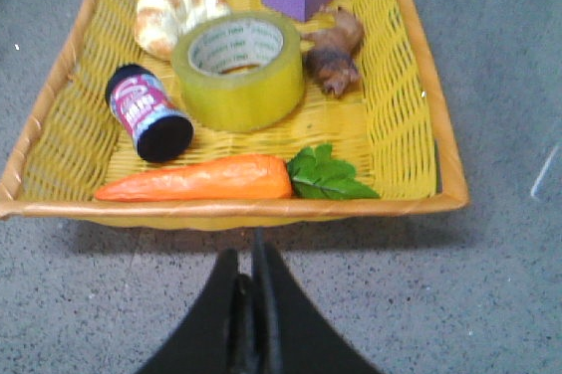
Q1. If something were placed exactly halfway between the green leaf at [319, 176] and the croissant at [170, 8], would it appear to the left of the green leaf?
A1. yes

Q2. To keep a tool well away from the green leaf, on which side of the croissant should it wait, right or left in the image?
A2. left

